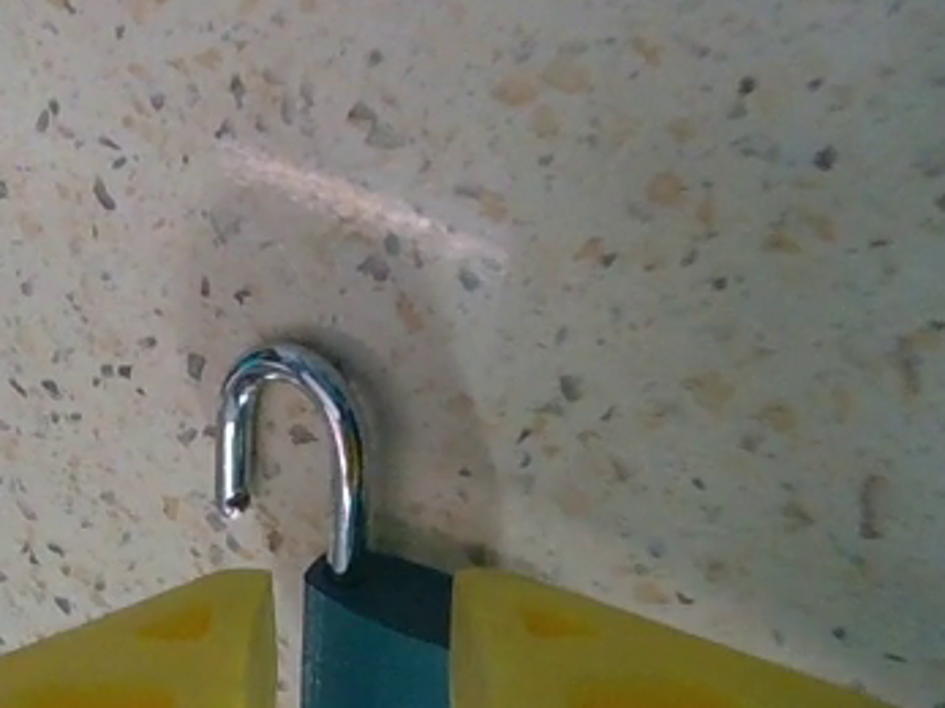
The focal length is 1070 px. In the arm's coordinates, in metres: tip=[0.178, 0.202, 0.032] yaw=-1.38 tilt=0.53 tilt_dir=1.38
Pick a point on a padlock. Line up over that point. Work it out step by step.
Padlock: at (377, 690)
Going straight down, the gripper lands at: (466, 502)
Error right in the image: about -0.006 m
Error up in the image: about -0.018 m
Image right, in the arm's axes = (cos(yaw), sin(yaw)) = (cos(-1.38), sin(-1.38)) = (0.190, -0.982)
Image up, in the arm's axes = (-sin(yaw), cos(yaw)) = (0.982, 0.190)
Move = error right * image right + error up * image up = -0.006 * (0.190, -0.982) + (-0.018) * (0.982, 0.190) = (-0.019, 0.002) m
Target = tip + move = (0.178, 0.202) + (-0.019, 0.002) = (0.159, 0.204) m
Distance to move = sqrt((-0.019)^2 + 0.002^2) = 0.019 m
Lined up already (within 0.02 m)? 0.019 < 0.02, so yes
